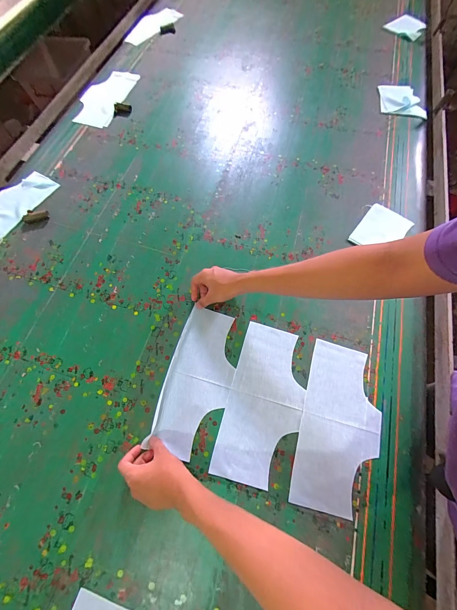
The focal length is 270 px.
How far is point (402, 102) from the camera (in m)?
0.947
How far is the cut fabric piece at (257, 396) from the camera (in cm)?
56.0
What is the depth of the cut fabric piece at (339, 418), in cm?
54.0
